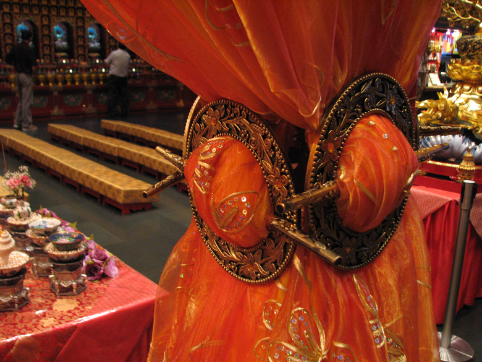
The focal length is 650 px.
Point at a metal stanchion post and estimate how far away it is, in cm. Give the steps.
Pixel: (445, 337)
Edges: (450, 361), (466, 180)
Apparent span = √((466 − 450)² + (361 − 180)²) = 182 px
Physical span ≈ 99.0 cm
Distance from the camera = focal length × physical span / apparent span = 650 × 99.0 / 182 = 353.6 cm
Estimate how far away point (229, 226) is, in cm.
211.2
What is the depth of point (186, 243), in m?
2.496
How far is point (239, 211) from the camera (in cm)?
209.4
